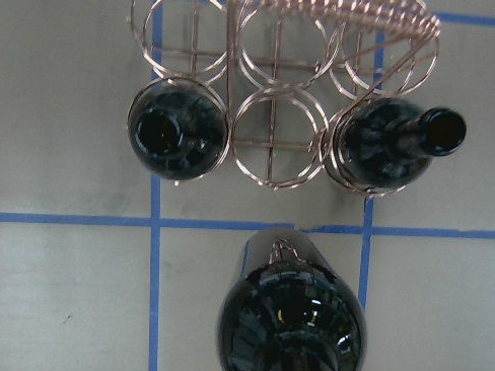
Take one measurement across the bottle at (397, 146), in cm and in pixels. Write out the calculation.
Real span ≈ 7.0 cm
Edge pixels: (392, 189), (404, 100)
Apparent span = sqrt((404 - 392)^2 + (189 - 100)^2) = 90 px
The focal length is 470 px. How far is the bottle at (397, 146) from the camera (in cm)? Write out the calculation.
Depth = focal length * real span / apparent span = 470 * 7.0 / 90 = 36.6 cm
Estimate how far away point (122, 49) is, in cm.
48.5
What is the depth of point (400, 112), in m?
0.356
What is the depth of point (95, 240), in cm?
51.2
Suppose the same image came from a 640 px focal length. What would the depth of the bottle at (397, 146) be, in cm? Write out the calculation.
Depth = focal length * real span / apparent span = 640 * 7.0 / 90 = 49.8 cm
